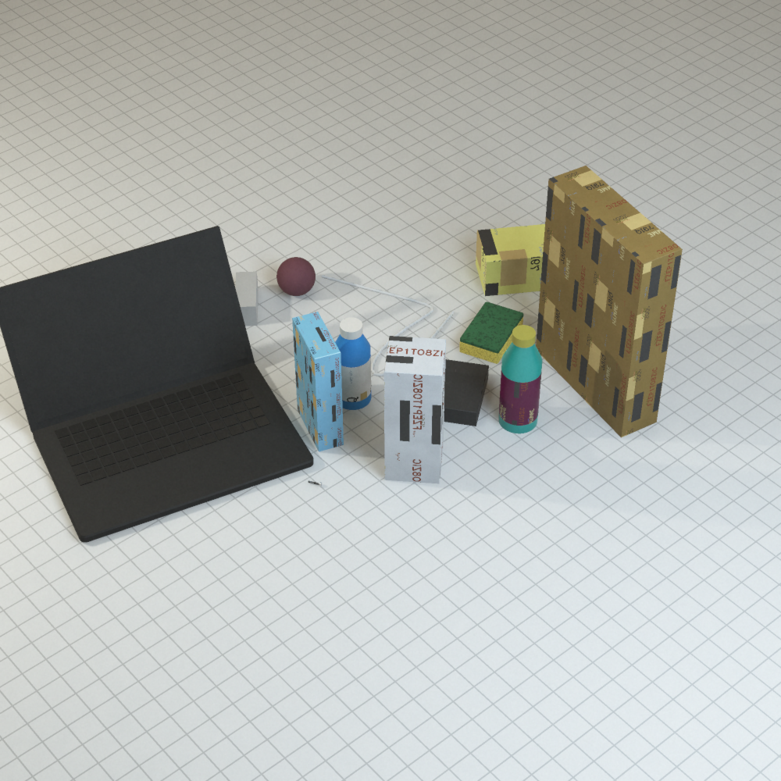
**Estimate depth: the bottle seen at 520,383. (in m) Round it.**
2.1 metres

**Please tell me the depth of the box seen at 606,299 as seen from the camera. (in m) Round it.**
2.1 metres

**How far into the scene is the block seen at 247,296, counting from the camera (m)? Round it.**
2.4 metres

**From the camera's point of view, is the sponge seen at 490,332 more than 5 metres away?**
no

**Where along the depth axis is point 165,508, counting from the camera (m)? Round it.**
2.1 metres

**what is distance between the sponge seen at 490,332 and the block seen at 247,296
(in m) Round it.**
0.4 metres

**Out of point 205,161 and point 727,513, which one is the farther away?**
point 205,161

